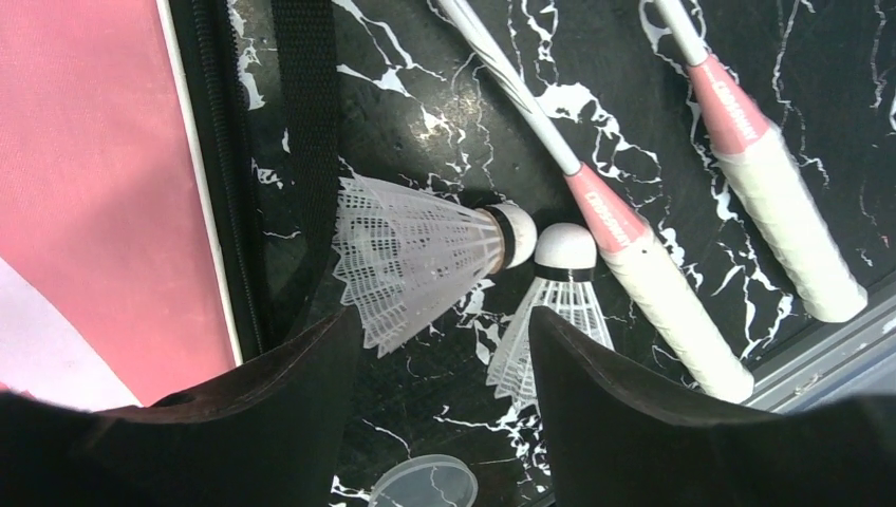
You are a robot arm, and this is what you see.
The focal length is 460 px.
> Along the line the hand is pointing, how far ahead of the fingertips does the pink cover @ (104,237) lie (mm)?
18 mm
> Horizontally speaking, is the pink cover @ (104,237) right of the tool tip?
nope
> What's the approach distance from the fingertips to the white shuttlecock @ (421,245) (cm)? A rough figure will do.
3 cm
